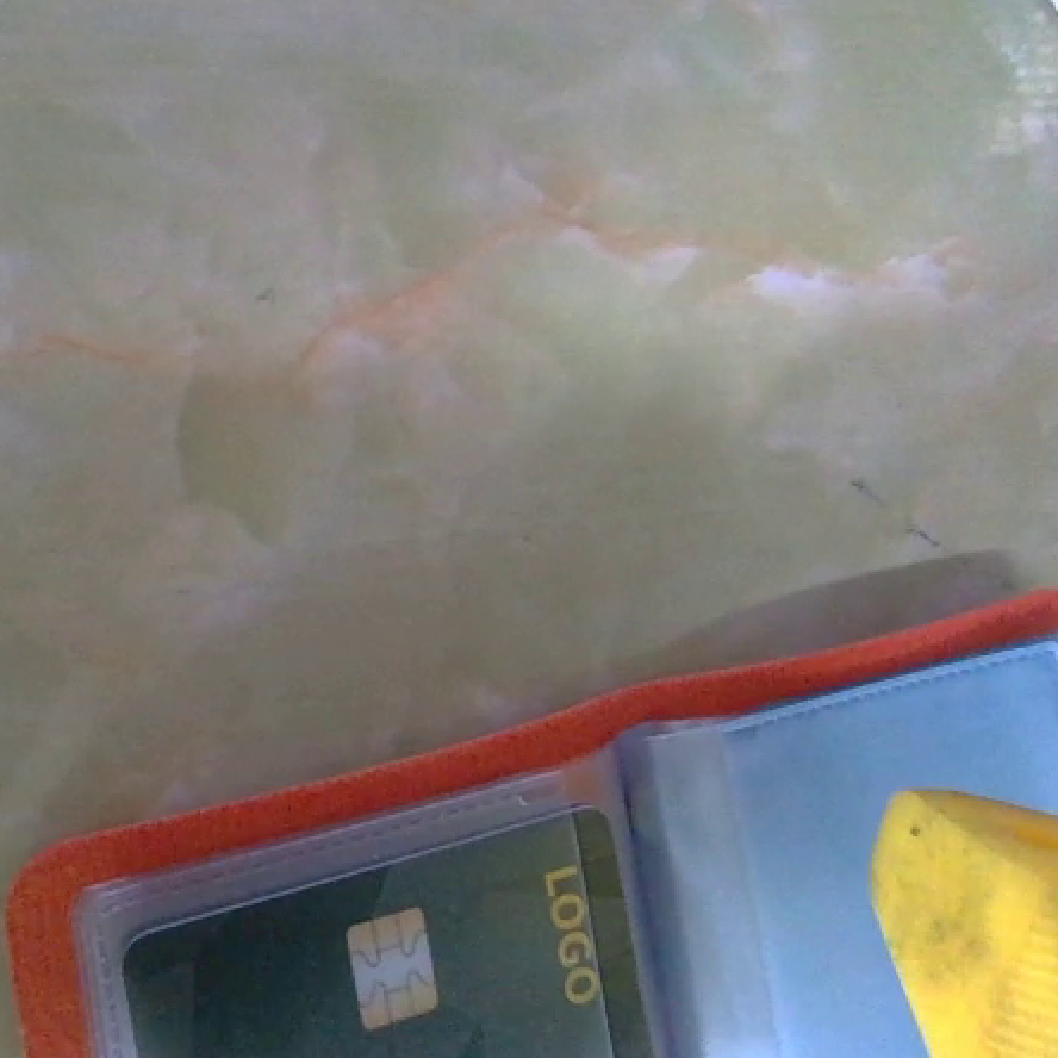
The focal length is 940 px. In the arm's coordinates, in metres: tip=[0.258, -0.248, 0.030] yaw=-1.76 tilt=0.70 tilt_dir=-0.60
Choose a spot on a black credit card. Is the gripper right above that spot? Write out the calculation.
Black credit card: pixel (477, 949)
Going straight down, the gripper lands at: (381, 764)
Error right in the picture ≈ 0.010 m
Error up in the picture ≈ -0.019 m
Picture right, in the arm's axes = (cos(yaw), sin(yaw)) = (cos(-1.76), sin(-1.76)) = (-0.188, -0.982)
Picture up, in the arm's axes = (-sin(yaw), cos(yaw)) = (0.982, -0.188)
Move = error right · picture right + error up · picture up = 0.010 · (-0.188, -0.982) + (-0.019) · (0.982, -0.188) = (-0.021, -0.006) m
New position = tip + move = (0.258, -0.248) + (-0.021, -0.006) = (0.237, -0.254) m
Length of the move = √((-0.021)² + (-0.006)²) = 0.022 m
Lined up (within 0.02 m)? 0.022 ≥ 0.02, so no
